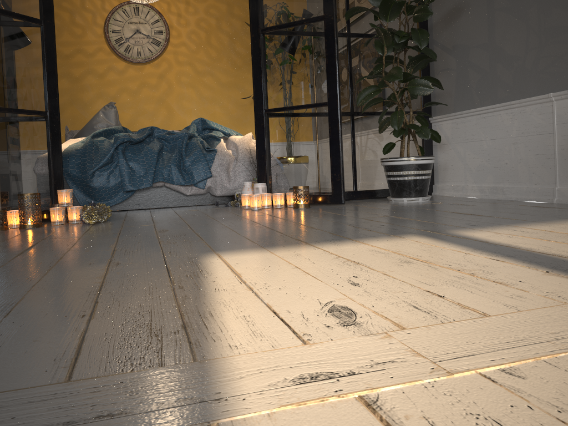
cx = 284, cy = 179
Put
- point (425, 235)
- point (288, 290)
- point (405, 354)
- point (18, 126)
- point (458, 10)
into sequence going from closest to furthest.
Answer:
1. point (405, 354)
2. point (288, 290)
3. point (425, 235)
4. point (18, 126)
5. point (458, 10)

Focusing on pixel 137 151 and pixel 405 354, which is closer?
pixel 405 354

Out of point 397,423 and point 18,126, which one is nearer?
point 397,423

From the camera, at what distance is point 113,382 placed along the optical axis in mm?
599

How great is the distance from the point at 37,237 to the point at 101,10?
13.8 feet

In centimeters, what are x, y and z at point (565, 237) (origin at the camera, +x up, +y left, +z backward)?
(-18, -87, -152)

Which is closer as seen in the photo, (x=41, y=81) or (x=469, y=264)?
(x=469, y=264)

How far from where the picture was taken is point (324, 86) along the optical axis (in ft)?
10.4

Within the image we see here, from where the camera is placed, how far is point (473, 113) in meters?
3.30

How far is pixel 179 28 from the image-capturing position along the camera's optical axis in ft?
19.3

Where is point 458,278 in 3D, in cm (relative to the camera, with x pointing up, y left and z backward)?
(-21, -38, -106)

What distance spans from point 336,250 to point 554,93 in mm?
1865

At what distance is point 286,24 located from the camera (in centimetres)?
328

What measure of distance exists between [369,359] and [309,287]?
0.41m

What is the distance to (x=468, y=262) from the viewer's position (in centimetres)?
122

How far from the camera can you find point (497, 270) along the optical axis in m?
1.11

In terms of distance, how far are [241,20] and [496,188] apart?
405cm

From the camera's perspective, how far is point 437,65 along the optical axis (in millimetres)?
3702

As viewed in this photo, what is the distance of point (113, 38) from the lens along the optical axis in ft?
18.4

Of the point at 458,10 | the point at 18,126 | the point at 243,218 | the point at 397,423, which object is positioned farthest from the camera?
the point at 458,10

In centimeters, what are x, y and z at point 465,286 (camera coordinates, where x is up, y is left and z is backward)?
(-21, -36, -98)

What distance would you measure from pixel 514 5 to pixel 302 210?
1757mm

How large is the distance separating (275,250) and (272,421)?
1.04 meters
